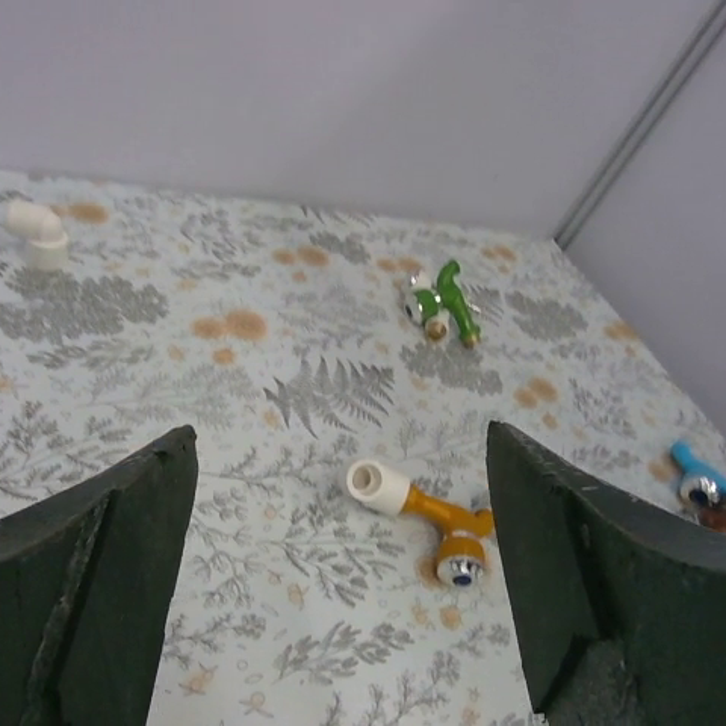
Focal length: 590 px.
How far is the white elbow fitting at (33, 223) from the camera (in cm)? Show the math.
True size: about 6.8 cm
Edge pixels: (18, 200), (60, 266)
Size in pixels = sqrt((60 - 18)^2 + (266 - 200)^2) = 78 px
Depth = focal length * true size / size in pixels = 590 * 6.8 / 78 = 51.4 cm
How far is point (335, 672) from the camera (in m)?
0.400
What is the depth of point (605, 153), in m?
0.964
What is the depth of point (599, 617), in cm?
8.4
